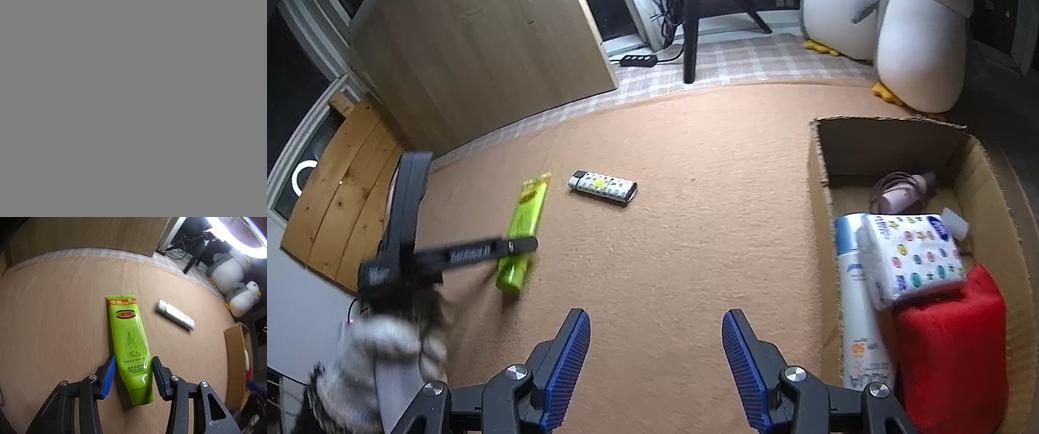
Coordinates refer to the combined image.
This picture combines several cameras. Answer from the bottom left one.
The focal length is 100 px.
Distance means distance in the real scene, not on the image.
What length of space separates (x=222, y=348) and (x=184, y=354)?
6.22 inches

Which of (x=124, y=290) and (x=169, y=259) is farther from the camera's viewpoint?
(x=169, y=259)

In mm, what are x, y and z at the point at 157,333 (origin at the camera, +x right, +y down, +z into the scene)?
(35, 3, 156)

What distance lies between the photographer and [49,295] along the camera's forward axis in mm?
125

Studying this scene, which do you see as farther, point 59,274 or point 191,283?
point 191,283

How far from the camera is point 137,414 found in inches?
4.22

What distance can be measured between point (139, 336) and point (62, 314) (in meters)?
0.12

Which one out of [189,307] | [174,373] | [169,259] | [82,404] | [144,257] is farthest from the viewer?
[169,259]

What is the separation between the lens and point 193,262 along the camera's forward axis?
231 mm

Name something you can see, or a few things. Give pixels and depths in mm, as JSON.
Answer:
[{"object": "white patterned lighter", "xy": [175, 313], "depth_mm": 167}, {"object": "green hand cream tube", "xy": [131, 348], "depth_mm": 118}]

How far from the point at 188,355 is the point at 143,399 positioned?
11.1 cm

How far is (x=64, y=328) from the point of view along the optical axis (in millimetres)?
119

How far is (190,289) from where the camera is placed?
0.765ft

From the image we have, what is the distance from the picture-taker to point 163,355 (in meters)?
0.15

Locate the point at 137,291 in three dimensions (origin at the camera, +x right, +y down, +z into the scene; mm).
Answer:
(6, -71, 174)

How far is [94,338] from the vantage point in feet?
0.42

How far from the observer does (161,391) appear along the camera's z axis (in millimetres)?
71

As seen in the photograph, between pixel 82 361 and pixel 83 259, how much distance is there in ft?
0.69
